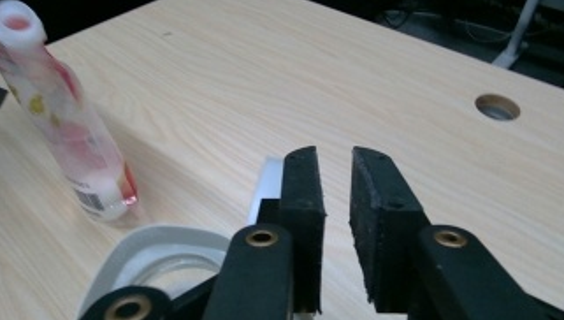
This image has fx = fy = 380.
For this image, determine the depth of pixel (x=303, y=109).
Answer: 0.435 meters.
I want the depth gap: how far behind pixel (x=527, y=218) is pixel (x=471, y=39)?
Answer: 1.314 meters.
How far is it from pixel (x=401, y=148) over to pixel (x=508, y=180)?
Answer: 0.104 meters.
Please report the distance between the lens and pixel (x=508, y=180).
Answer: 0.352 meters.
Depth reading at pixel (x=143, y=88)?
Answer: 0.475 meters.
